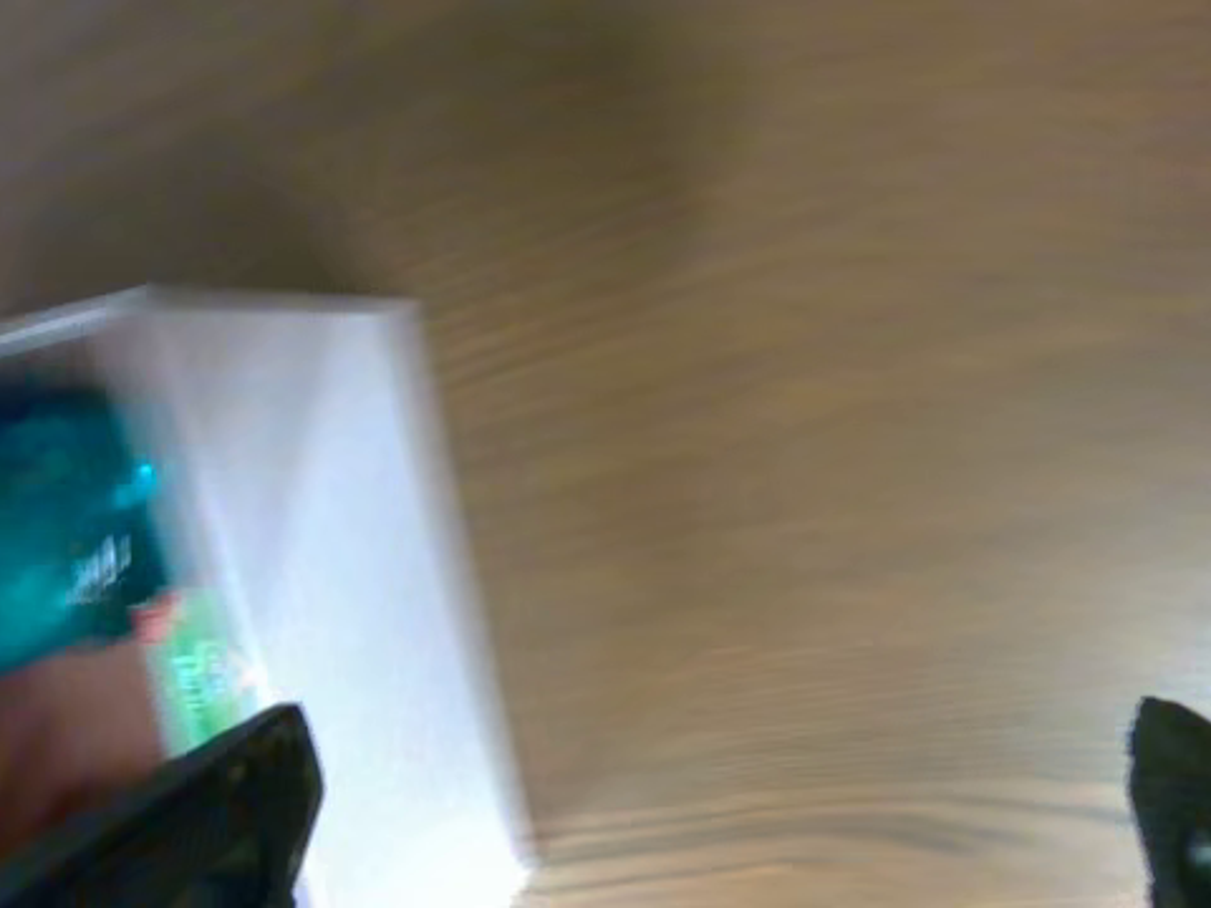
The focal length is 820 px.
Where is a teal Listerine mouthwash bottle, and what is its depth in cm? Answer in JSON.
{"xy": [36, 563], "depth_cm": 24.0}
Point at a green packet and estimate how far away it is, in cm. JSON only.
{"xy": [193, 702], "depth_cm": 26.7}
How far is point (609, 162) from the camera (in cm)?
23.2
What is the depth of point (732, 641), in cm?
24.4
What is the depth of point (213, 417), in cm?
19.5
